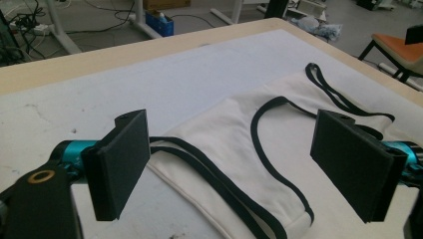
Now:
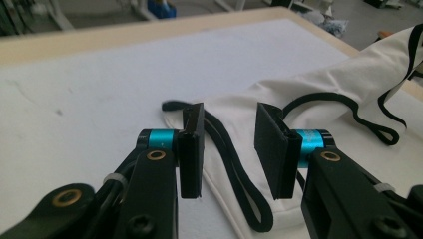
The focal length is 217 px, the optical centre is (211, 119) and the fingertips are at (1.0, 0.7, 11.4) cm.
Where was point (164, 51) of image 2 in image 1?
[166, 68]
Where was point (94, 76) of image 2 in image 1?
[103, 95]
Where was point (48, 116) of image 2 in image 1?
[65, 135]
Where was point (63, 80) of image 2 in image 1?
[75, 101]
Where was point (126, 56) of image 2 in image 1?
[131, 74]
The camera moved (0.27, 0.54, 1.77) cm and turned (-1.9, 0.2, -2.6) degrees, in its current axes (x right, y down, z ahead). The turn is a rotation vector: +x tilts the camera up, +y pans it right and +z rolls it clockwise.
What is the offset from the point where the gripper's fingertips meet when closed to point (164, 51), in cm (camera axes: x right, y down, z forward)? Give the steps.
Match in image 1: (166, 68)
Lens distortion: small
Without the rotation = (166, 68) rotated by (1.9, -0.2, 2.6) degrees = (167, 58)
Parallax in y = 58 - 51 = 7 px, too small to triangulate
Estimated depth ≈ 32.6 cm
Right of the camera ≈ -7.2 cm
Down from the camera ≈ -10.3 cm
Offset = (right, down, depth) - fingertips = (-7.2, -10.3, 32.6) - (1.0, 0.7, 11.4) = (-8.2, -11.0, 21.2) cm
Between the fingers? no
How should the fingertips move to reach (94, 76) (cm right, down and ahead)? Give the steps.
Match in image 1: (103, 95)
Lens distortion: small
Without the rotation = (103, 95) rotated by (1.9, -0.2, 2.6) degrees = (103, 83)
Parallax in x = 103 - 94 = 9 px, too small to triangulate
Estimated depth ≈ 26.1 cm
Right of the camera ≈ -14.2 cm
Down from the camera ≈ -5.3 cm
Offset = (right, down, depth) - fingertips = (-14.2, -5.3, 26.1) - (1.0, 0.7, 11.4) = (-15.2, -6.0, 14.7) cm
Between the fingers? no
